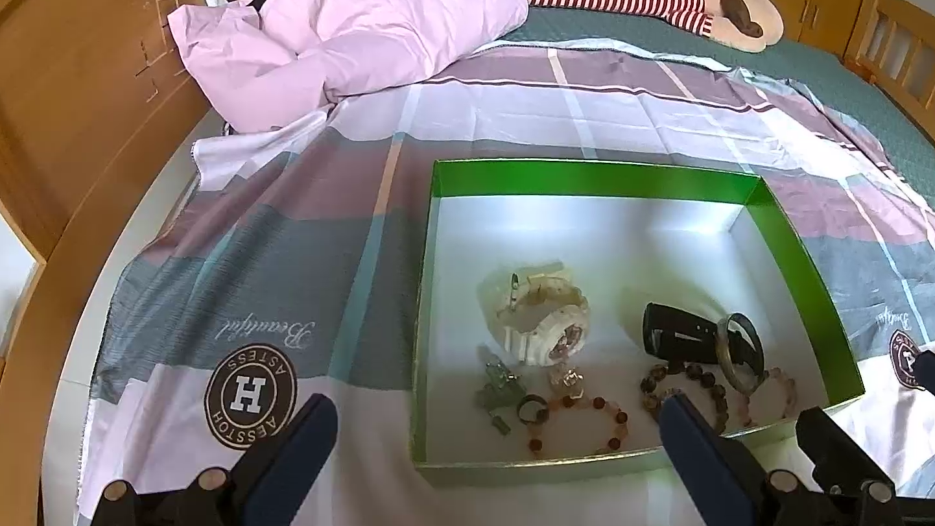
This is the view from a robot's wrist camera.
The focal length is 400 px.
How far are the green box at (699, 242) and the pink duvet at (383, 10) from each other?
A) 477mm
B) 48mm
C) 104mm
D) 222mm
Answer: A
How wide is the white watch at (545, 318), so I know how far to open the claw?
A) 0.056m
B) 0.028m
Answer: A
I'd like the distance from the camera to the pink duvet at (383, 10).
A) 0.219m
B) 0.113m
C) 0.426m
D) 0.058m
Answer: C
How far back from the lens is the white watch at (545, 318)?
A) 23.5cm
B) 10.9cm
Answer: A
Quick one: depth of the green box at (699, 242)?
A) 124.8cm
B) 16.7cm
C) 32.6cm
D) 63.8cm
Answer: C
